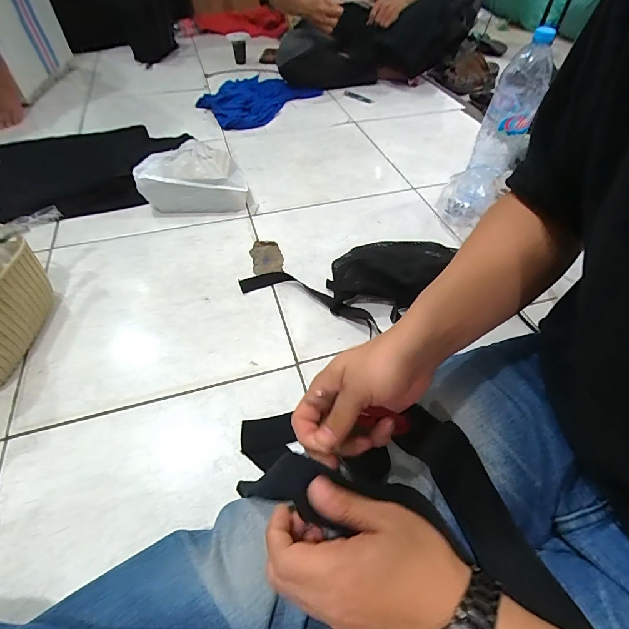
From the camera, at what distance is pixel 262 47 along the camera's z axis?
147.5cm

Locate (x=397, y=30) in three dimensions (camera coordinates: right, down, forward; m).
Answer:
(0.269, -0.913, 1.185)

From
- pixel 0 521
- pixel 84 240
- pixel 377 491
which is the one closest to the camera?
pixel 377 491

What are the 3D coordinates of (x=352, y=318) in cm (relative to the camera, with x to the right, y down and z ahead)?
(6.3, 0.7, 59.9)

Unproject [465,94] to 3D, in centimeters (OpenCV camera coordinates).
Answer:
(56.1, -81.6, 136.6)

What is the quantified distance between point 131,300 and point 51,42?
1385mm

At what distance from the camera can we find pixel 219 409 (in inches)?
19.80

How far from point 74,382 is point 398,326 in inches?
18.75

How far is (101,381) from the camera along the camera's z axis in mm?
527

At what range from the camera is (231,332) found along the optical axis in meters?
0.585

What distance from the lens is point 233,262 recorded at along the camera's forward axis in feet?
2.314

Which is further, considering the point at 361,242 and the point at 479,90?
the point at 479,90

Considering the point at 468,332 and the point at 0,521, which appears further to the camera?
the point at 0,521

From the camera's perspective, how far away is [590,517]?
28.7 cm

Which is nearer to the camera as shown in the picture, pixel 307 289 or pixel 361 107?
pixel 307 289

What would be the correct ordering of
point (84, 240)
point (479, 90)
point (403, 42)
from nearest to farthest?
point (84, 240), point (403, 42), point (479, 90)

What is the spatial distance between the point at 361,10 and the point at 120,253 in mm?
1163

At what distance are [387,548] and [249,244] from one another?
0.613 m

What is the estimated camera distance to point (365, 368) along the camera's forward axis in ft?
0.941

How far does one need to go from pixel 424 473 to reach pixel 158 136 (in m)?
1.132

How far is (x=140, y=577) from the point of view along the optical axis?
0.316 m

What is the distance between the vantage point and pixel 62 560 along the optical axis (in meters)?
0.393

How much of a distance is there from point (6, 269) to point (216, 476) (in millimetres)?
428
